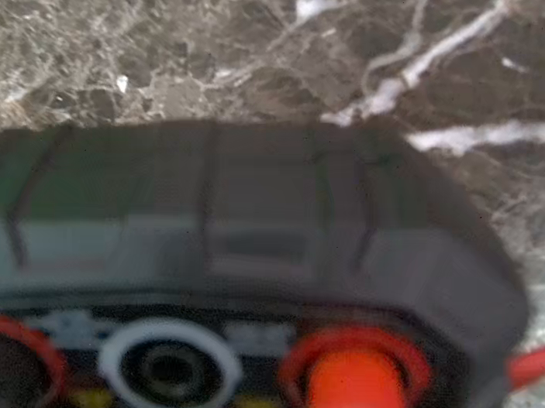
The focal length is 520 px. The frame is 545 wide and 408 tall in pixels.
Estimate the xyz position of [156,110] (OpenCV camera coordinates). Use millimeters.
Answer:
(-40, -30, 172)

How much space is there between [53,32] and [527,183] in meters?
0.16

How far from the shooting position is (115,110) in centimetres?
17.5

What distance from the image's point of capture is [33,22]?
176 mm

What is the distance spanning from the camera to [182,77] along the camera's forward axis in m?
0.17

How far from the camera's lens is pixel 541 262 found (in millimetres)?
156

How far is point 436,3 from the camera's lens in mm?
149

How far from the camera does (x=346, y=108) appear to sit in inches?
6.26

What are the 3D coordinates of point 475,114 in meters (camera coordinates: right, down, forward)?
(0.054, -0.023, 0.153)

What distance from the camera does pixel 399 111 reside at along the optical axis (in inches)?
6.16

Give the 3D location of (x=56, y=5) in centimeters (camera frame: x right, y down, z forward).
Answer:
(-7.7, -6.6, 17.3)

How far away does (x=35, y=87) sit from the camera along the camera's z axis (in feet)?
0.59

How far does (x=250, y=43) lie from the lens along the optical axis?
0.16 metres

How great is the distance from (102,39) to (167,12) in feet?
0.08
